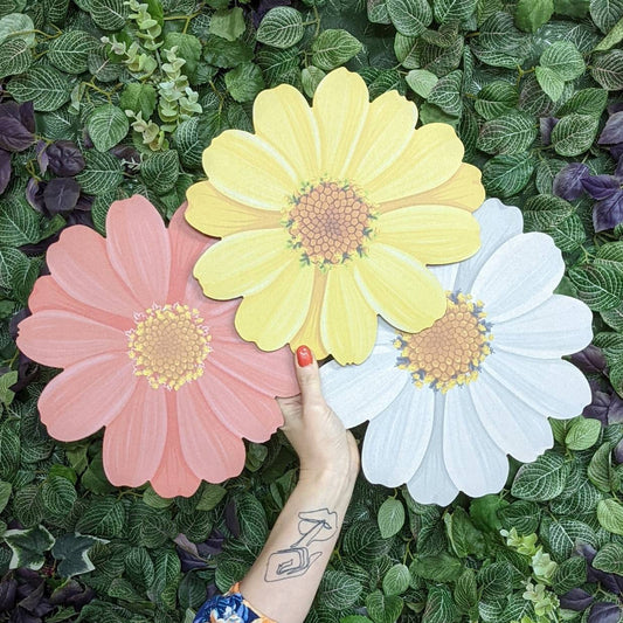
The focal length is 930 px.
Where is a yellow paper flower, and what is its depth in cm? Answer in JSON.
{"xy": [333, 216], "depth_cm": 90.1}
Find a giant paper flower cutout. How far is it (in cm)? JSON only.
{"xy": [471, 371], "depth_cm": 91.3}
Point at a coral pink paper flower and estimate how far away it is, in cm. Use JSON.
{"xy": [149, 354], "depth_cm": 91.5}
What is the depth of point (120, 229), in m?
0.922
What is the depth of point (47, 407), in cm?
92.2
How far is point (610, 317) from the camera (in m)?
0.983
